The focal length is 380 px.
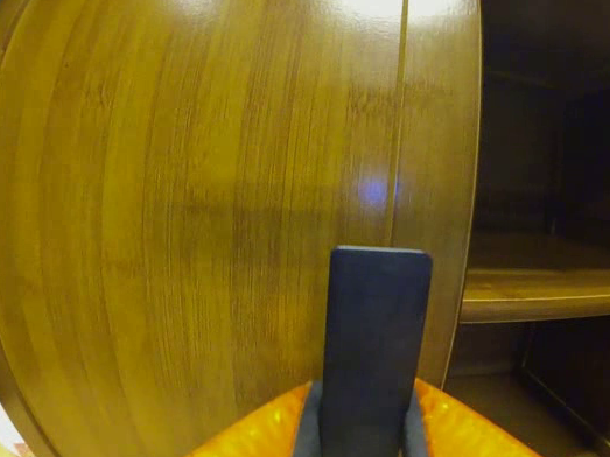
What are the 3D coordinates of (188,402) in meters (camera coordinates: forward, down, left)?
(0.177, 0.107, 0.067)

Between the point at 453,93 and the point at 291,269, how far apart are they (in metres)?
0.109

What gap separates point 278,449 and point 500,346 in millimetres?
550

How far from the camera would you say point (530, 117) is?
0.418 meters

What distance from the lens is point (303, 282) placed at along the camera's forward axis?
0.159m

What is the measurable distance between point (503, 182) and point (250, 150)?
40.9 centimetres

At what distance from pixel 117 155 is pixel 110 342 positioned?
0.356 feet

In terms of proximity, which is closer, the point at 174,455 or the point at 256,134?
the point at 256,134

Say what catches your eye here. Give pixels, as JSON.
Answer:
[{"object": "shelf", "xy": [582, 286]}]

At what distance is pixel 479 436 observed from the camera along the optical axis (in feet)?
0.308

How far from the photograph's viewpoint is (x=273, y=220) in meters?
0.157

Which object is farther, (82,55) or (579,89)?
(579,89)

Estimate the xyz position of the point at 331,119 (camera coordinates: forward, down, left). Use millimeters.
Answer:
(149, -51, -10)

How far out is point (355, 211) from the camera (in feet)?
0.503

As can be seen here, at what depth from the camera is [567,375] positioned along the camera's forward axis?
0.389 meters

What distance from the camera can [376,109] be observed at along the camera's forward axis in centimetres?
14.6

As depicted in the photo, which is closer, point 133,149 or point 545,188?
point 133,149

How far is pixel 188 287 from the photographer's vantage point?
164 millimetres
